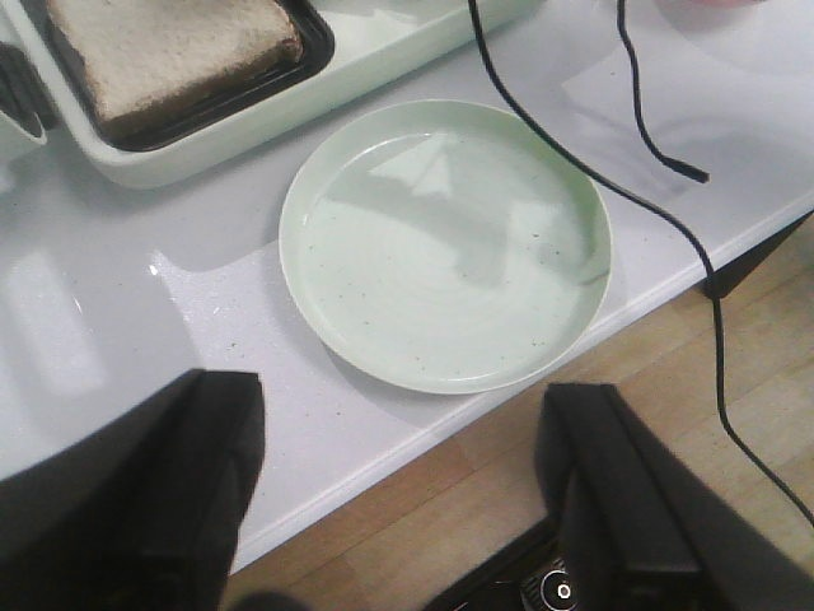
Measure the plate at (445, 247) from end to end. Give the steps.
True size ≈ 18.0 cm
Edge pixels: (321, 145), (562, 352)
Size in the image = sqrt((562 - 321)^2 + (352 - 145)^2) = 318 px
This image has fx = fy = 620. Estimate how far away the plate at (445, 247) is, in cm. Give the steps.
Distance = focal length * true size / size in the image = 620 * 18.0 / 318 = 35.1 cm
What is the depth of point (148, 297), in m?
0.346
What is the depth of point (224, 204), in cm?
37.1
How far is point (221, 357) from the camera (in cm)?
33.2
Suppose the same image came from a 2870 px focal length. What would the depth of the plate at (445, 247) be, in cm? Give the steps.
Distance = focal length * true size / size in the image = 2870 * 18.0 / 318 = 162.5 cm
